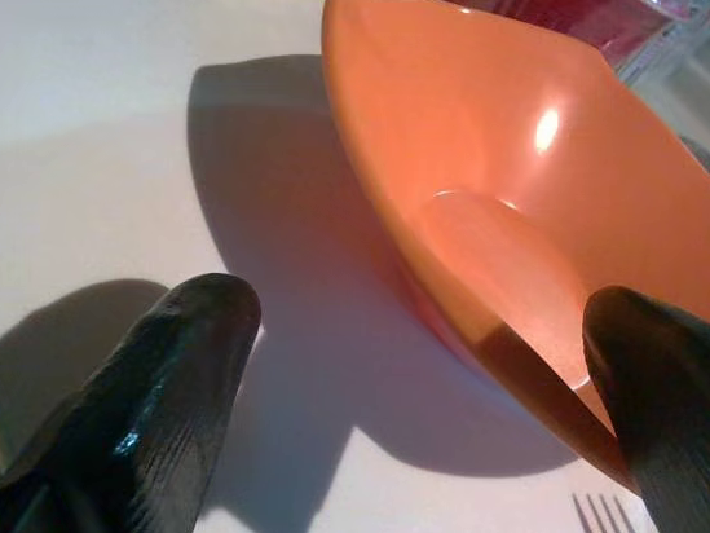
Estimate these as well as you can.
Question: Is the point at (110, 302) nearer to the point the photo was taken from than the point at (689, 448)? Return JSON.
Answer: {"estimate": false}

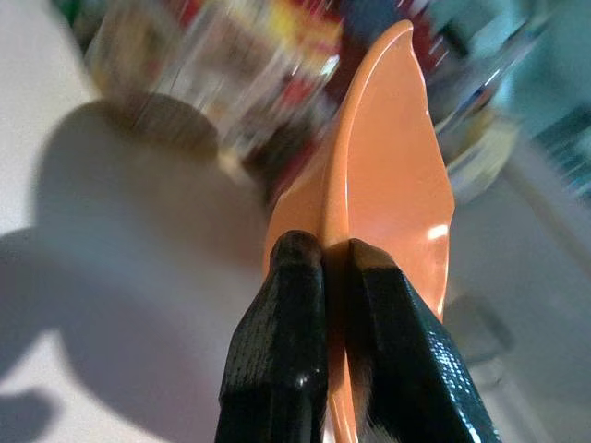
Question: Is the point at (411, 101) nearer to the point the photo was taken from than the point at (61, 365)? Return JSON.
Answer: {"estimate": false}

